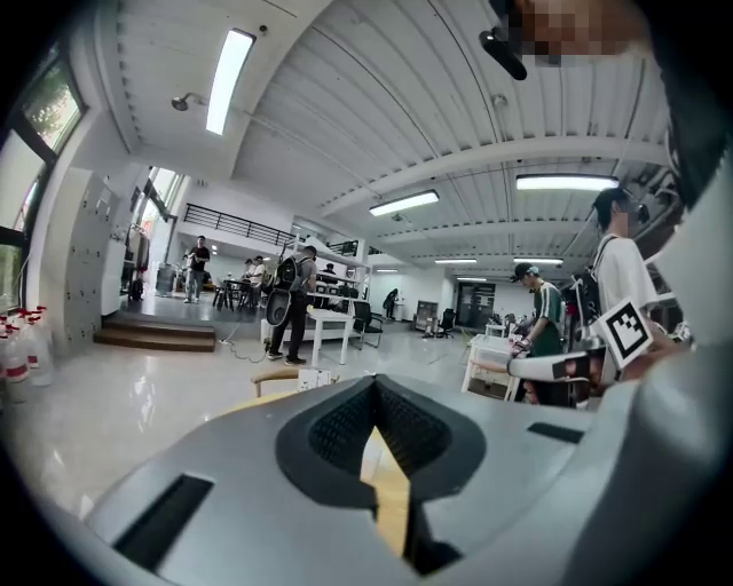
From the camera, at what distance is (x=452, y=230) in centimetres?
347.6

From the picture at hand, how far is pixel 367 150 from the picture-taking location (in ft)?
6.019

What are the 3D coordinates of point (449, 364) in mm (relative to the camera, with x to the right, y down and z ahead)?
(1564, 1431, 3072)

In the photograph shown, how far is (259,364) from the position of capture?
1.972m

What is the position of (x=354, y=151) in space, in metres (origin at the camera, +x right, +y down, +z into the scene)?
(-0.198, -1.826, 1.881)

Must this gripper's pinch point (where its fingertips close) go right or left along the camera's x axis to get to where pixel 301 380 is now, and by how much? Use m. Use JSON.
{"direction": "left", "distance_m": 0.192}

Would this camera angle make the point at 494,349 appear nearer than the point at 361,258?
Yes

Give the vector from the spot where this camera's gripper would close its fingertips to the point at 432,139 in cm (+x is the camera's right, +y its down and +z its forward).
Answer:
(69.8, -178.3, 140.1)

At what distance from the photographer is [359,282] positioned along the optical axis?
418.8 centimetres

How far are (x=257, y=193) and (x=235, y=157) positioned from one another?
3.303 feet

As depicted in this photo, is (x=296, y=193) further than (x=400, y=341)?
No

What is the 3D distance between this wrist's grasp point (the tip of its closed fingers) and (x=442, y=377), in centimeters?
295.7

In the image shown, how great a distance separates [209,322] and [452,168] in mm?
4281

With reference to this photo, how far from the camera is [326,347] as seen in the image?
3166mm

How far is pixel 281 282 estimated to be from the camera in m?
2.167

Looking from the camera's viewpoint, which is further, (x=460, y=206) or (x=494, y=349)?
(x=460, y=206)

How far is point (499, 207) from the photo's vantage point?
2396 millimetres

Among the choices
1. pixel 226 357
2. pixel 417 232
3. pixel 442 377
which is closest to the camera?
pixel 226 357

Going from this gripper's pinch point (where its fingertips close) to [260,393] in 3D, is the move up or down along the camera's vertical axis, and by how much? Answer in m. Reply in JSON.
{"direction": "down", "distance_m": 0.381}

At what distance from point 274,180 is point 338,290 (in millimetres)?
2493

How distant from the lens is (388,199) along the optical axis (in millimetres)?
2943

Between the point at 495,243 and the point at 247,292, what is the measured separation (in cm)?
648.6

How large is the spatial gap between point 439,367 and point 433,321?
209.6cm

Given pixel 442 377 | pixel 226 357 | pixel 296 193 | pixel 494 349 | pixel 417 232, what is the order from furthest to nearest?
1. pixel 417 232
2. pixel 296 193
3. pixel 442 377
4. pixel 226 357
5. pixel 494 349

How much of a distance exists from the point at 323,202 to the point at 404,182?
1.890 metres

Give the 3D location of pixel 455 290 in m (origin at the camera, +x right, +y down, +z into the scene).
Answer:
(2.688, -0.052, 5.113)

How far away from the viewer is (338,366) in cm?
243.0
